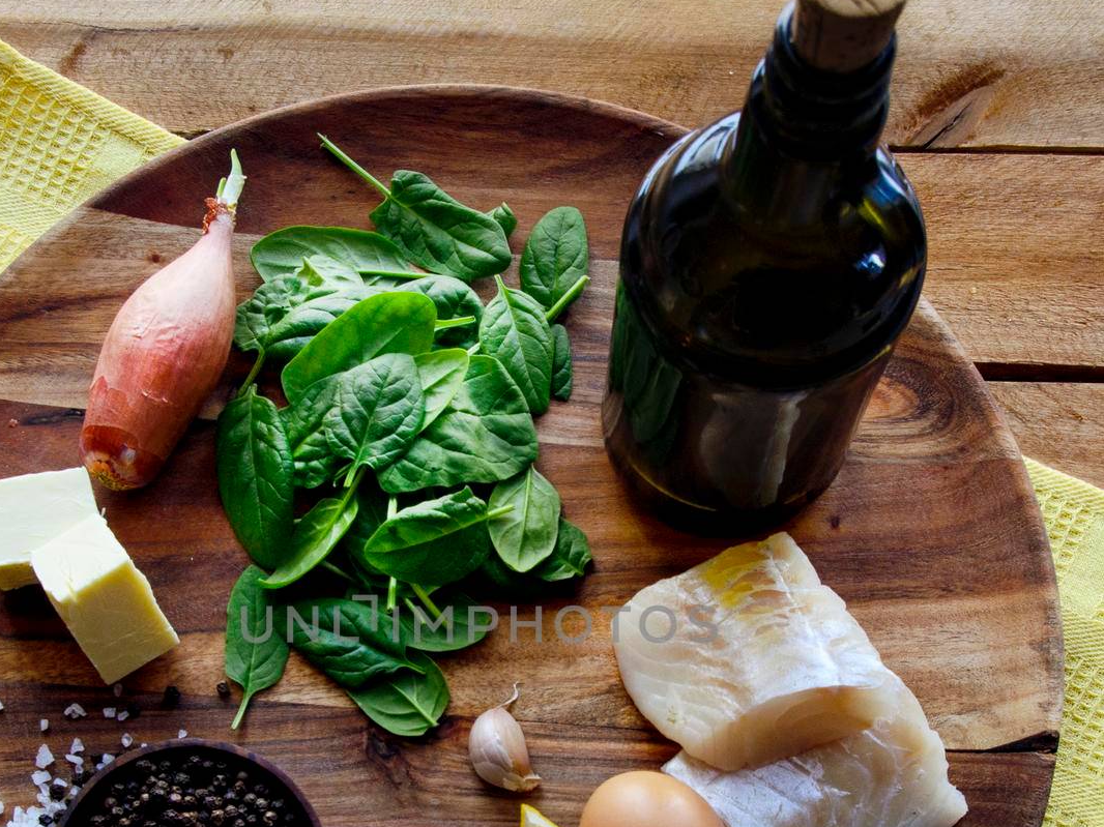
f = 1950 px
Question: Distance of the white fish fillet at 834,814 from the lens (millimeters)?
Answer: Around 564 mm.

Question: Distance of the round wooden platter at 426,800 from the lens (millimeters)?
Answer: Around 580 mm.

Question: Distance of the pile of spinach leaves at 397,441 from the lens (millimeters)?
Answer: Around 579 mm.

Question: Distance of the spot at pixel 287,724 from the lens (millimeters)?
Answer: Around 586 mm.

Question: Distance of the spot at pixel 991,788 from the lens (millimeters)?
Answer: Around 582 mm.

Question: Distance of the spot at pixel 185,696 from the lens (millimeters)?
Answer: Around 587 mm.

